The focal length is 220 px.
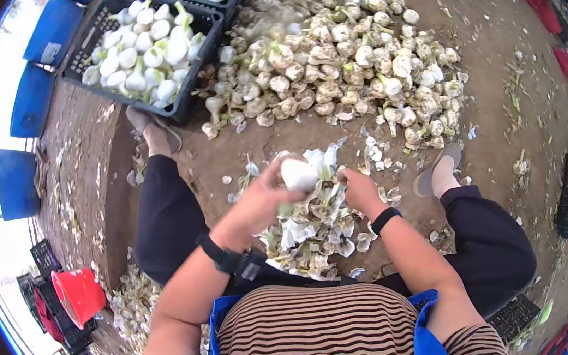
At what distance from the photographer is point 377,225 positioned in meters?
0.37

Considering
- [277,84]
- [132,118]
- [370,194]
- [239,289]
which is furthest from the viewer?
[132,118]

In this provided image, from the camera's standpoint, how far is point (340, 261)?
619mm

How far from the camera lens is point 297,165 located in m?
0.31

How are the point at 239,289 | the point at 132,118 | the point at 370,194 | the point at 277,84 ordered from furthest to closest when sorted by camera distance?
the point at 132,118, the point at 277,84, the point at 370,194, the point at 239,289

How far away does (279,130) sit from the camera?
604 millimetres

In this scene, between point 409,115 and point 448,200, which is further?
point 409,115

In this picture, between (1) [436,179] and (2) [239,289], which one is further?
(1) [436,179]

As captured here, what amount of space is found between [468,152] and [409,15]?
526 mm

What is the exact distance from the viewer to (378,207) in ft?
1.23

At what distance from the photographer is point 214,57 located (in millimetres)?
534

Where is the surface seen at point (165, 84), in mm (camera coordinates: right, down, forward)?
(-295, -227, 440)

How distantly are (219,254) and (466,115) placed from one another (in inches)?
33.17

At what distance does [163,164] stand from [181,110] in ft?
0.64

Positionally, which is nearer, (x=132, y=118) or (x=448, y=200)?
(x=448, y=200)

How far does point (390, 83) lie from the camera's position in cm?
44.8

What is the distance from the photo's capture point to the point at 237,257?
12.04 inches

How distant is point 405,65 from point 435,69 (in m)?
0.17

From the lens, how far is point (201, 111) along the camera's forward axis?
627 mm

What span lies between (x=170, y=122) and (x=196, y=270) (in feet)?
1.77

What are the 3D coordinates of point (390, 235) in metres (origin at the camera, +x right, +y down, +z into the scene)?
(0.184, 0.103, 0.335)

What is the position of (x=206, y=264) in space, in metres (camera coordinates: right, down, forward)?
(-0.113, 0.125, 0.281)

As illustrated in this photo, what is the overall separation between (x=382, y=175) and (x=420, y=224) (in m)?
0.21
